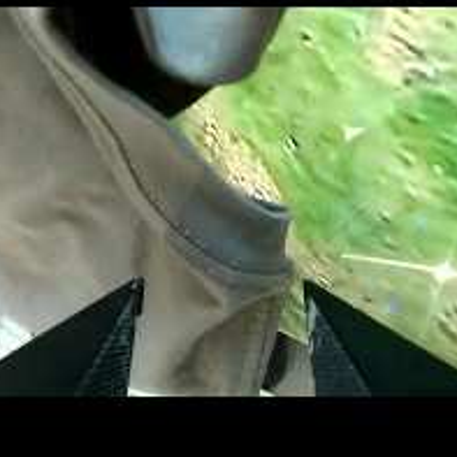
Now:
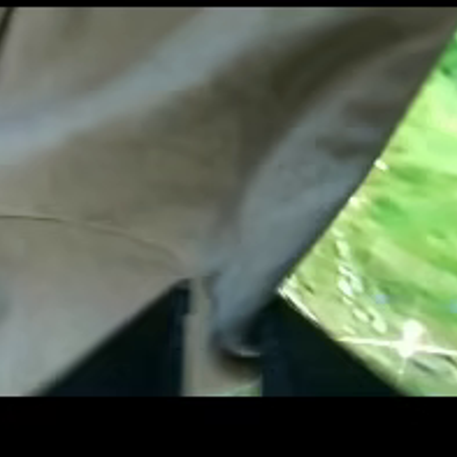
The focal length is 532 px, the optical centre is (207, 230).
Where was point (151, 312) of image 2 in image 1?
on the gripper
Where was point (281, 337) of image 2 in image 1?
on the gripper
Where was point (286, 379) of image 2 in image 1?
on the gripper
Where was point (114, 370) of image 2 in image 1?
on the gripper
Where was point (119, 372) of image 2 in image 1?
on the gripper
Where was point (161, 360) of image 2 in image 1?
on the gripper
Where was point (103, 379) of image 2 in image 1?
on the gripper
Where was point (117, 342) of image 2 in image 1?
on the gripper
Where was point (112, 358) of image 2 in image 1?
on the gripper
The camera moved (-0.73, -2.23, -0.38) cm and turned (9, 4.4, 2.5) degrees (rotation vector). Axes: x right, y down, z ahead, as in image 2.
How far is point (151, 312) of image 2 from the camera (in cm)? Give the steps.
Same point in image 1: it moves with the camera, so can't triangulate
Estimated depth ≈ 13.8 cm
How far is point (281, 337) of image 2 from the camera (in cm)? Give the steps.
Same point in image 1: it moves with the camera, so can't triangulate
Estimated depth ≈ 12.6 cm
